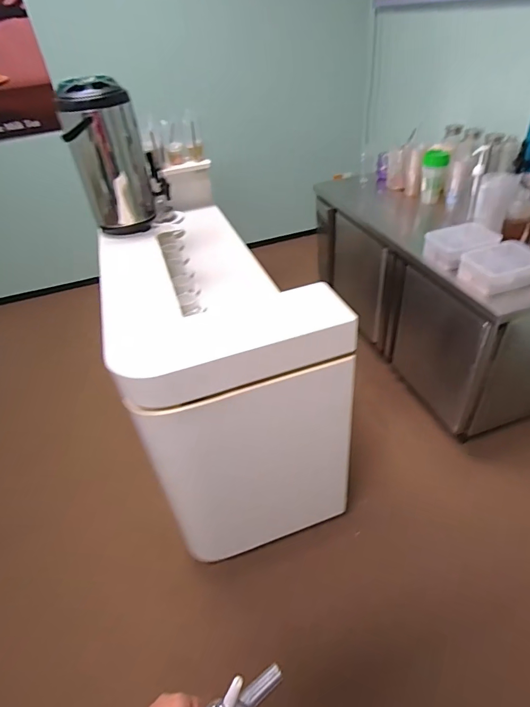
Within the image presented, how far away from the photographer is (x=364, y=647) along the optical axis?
1210mm

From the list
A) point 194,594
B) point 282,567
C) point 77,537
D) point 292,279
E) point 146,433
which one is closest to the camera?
point 146,433

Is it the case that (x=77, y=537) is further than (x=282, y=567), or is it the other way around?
(x=282, y=567)

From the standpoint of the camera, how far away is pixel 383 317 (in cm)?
203.3

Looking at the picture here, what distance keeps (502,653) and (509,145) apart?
1.913m

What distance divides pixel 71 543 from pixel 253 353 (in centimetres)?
72.6

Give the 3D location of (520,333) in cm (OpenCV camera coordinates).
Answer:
(94.8, -7.6, 153.6)

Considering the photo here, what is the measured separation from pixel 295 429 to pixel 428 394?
3.243 ft

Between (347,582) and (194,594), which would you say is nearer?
(194,594)

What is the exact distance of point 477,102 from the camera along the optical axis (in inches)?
79.03

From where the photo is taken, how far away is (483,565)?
119.2 cm

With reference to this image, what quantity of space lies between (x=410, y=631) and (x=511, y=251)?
1287mm

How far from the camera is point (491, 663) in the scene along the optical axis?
1090 mm

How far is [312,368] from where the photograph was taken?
42.28 inches

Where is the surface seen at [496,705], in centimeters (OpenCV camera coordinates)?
(58.8, 89.1, 105.0)

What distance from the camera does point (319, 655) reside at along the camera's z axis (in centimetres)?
122.1

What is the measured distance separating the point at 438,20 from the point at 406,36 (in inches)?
9.90

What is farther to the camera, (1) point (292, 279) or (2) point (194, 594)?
(1) point (292, 279)

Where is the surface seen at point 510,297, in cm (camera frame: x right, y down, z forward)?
(82.5, -18.9, 139.3)

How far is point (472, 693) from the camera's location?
1.077m

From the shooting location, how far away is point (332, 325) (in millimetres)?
1026

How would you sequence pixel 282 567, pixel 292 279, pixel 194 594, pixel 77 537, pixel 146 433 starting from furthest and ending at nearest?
pixel 292 279
pixel 282 567
pixel 194 594
pixel 77 537
pixel 146 433

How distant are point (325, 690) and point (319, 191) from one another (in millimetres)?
2302
